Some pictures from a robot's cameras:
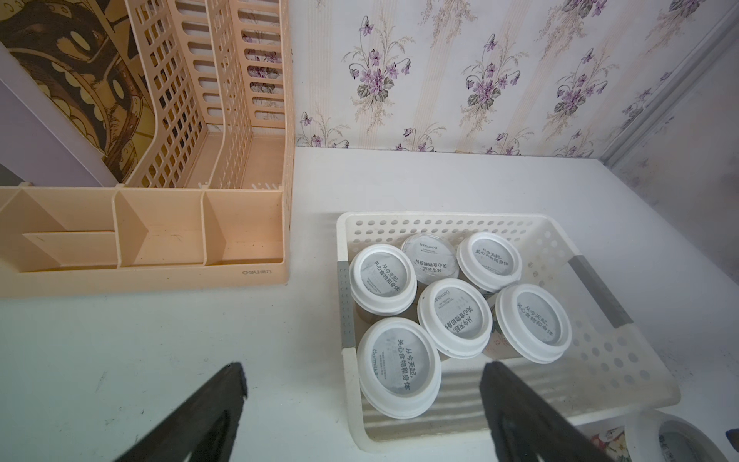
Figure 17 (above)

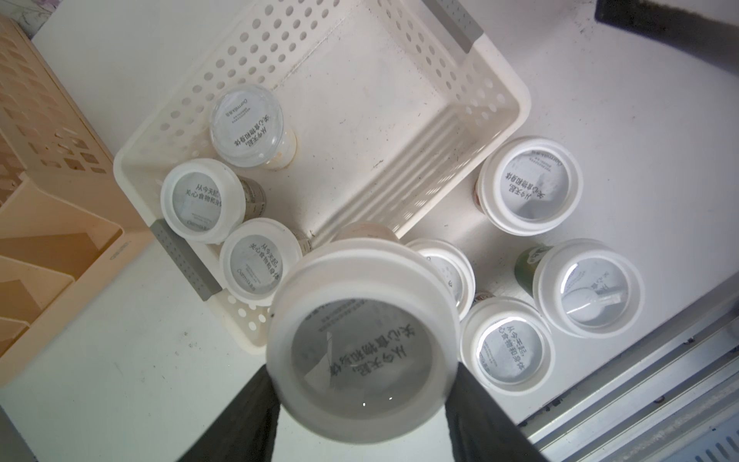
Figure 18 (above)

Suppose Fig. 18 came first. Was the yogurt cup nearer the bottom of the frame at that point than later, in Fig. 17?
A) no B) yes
A) no
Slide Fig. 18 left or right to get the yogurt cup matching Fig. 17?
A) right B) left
A) right
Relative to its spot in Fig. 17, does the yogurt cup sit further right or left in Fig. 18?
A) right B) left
B) left
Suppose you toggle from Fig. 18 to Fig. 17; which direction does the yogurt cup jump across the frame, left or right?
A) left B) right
B) right
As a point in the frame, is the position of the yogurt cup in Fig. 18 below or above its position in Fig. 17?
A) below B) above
B) above
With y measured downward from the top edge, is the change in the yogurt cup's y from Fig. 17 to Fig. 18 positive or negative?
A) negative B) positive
A) negative
